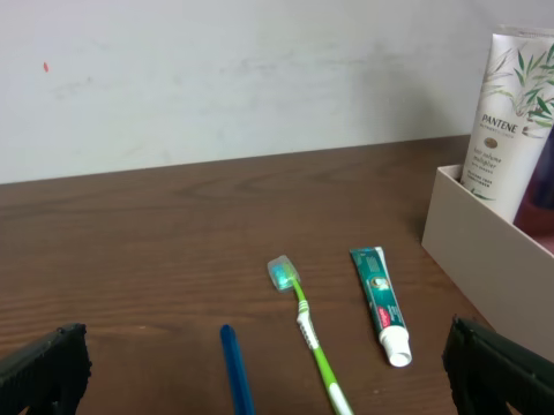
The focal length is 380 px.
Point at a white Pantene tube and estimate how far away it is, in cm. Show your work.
Pixel: (537, 55)
Edge pixels: (473, 194), (545, 30)
Size in the image = √((545 − 473)² + (194 − 30)²) = 179 px
Actual size ≈ 13.0 cm
Distance from the camera = focal length × actual size / size in the image = 380 × 13.0 / 179 = 27.6 cm
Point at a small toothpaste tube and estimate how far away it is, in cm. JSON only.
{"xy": [367, 257], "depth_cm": 36.7}
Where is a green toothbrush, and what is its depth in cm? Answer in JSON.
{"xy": [283, 272], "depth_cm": 36.3}
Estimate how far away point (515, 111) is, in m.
0.278
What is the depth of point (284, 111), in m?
0.605
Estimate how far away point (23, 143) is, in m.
0.578
